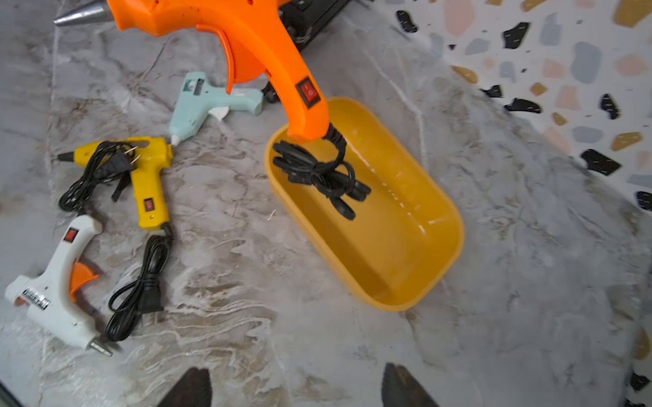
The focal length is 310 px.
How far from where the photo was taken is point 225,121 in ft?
1.419

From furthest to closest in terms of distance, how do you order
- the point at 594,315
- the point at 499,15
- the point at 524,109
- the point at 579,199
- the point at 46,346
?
the point at 524,109
the point at 579,199
the point at 499,15
the point at 594,315
the point at 46,346

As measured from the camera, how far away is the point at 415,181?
413mm

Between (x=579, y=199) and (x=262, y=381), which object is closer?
(x=262, y=381)

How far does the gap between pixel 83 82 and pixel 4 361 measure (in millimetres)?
331

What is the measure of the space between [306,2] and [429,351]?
0.480 meters

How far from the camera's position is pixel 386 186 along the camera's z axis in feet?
1.486

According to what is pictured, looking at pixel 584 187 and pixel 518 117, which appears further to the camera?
pixel 518 117

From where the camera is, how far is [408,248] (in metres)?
0.430

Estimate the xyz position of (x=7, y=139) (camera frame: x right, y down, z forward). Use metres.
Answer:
(-0.403, -0.075, 0.352)

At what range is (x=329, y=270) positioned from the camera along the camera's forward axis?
1.303 feet

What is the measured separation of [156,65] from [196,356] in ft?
1.254

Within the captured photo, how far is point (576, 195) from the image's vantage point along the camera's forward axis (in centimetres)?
53.8

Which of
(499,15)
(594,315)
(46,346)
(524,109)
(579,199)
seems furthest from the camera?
(524,109)

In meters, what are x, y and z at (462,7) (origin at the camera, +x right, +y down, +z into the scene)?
(0.218, -0.295, 0.524)

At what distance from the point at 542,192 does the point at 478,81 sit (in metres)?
0.212

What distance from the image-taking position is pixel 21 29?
0.403 m

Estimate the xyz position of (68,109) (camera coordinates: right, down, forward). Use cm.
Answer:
(-34.7, -11.7, 38.2)

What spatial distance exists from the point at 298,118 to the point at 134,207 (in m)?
0.292

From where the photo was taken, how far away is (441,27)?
561 mm

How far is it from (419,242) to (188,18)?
369mm

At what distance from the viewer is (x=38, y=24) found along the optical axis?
41.2cm

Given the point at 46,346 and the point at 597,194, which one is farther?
the point at 597,194
